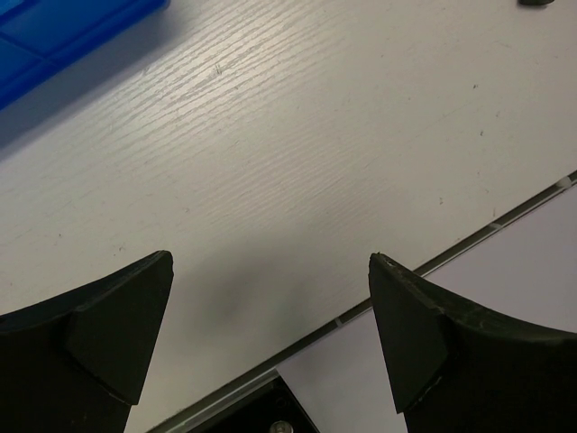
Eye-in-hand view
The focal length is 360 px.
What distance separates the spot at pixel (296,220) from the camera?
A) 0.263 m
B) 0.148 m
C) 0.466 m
A
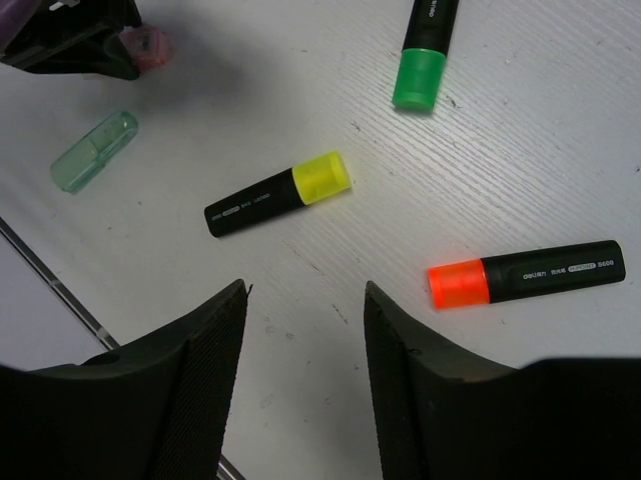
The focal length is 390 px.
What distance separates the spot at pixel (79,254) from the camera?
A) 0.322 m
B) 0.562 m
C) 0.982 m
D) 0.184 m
A
